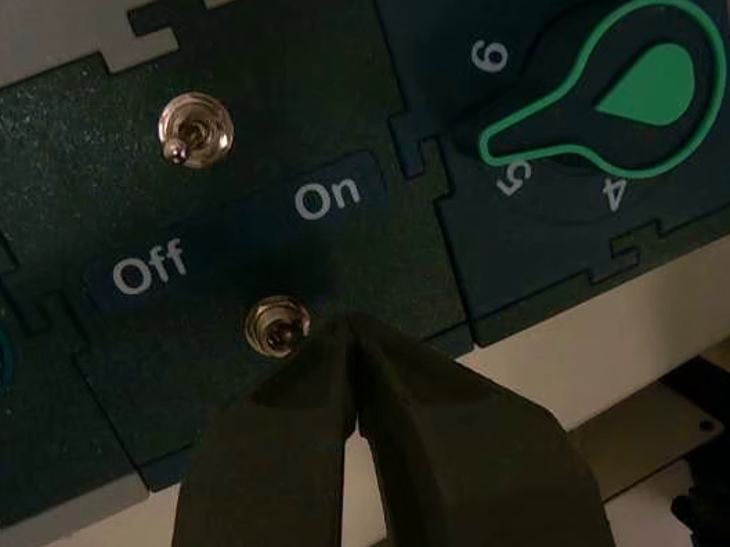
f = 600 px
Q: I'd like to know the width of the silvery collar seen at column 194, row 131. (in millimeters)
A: Looks like 17 millimeters.
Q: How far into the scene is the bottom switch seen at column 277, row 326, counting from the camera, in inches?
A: 6.1 inches from the camera.
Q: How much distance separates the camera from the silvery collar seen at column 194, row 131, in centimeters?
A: Its depth is about 13.9 centimeters.
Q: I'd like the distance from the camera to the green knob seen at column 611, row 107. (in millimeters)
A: Roughly 138 millimeters.
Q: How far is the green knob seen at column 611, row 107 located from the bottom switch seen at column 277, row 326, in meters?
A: Close to 0.096 meters.
